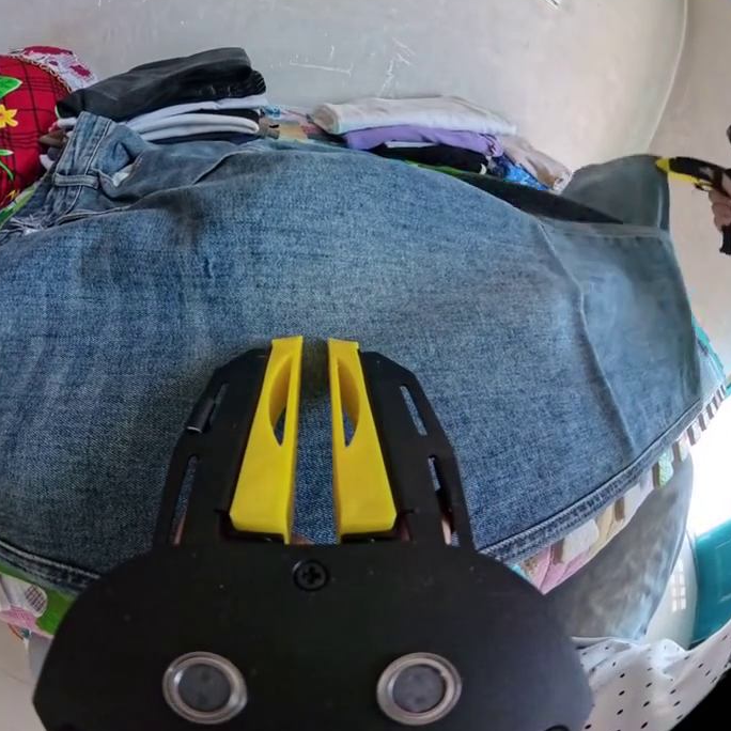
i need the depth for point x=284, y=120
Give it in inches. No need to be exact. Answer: 27 in
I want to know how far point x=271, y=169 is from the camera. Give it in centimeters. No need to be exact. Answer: 19 cm
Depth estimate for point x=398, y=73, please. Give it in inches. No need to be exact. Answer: 27 in
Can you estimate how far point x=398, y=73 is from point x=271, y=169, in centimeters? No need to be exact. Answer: 94 cm
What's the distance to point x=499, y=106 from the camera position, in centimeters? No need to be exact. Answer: 82 cm
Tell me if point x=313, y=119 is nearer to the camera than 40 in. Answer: Yes
